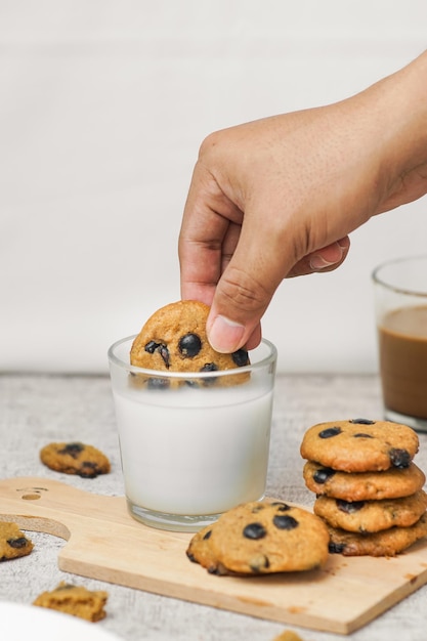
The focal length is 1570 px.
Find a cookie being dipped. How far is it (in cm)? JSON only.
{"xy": [183, 345], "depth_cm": 75.3}
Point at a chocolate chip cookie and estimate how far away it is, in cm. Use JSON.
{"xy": [261, 541], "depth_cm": 68.1}
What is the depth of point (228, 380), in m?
0.742
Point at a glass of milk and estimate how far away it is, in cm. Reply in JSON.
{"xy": [193, 438], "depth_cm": 74.4}
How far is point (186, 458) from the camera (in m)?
0.748
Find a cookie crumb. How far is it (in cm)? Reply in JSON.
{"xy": [75, 601], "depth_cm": 67.4}
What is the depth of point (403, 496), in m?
0.711
